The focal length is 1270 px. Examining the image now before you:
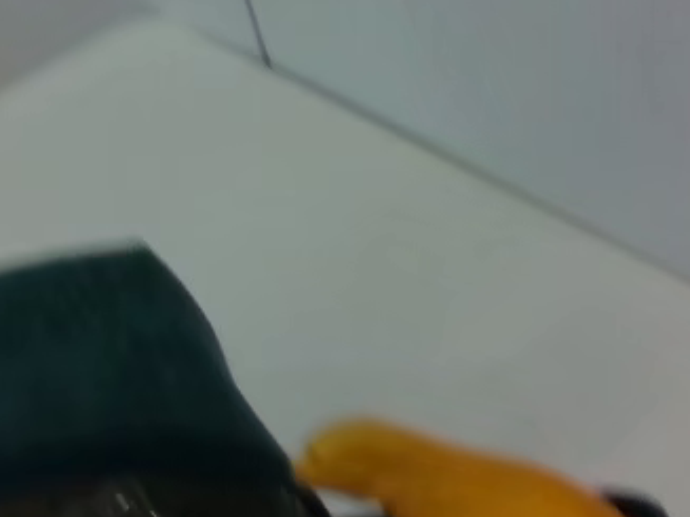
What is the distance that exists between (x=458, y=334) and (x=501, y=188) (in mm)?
83

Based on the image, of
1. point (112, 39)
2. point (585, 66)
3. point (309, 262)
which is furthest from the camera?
point (112, 39)

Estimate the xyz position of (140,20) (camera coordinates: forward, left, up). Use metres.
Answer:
(0.700, 0.113, 0.132)

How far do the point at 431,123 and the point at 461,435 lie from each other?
0.15 meters

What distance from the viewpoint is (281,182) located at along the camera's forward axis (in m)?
0.56

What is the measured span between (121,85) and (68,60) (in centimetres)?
5.4

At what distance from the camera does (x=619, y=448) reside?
420 mm

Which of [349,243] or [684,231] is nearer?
[684,231]

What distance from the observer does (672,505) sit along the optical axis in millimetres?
400

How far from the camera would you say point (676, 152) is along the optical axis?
1.410 feet

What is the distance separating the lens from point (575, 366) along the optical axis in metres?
0.45

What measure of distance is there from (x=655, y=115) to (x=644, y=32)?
1.28 inches

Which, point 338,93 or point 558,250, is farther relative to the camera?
point 338,93

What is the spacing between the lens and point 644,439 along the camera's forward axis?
42.1cm

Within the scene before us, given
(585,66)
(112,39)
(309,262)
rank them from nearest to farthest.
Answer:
(585,66) < (309,262) < (112,39)

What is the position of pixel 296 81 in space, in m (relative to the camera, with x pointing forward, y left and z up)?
(0.613, 0.023, 0.086)

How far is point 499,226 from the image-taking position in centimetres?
51.4

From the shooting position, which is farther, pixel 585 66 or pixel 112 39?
pixel 112 39

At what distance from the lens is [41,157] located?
2.051 ft

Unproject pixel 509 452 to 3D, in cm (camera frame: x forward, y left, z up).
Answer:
(42.6, -5.4, -6.4)

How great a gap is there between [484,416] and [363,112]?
7.38 inches

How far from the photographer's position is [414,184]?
545 millimetres

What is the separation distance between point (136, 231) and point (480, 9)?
189mm
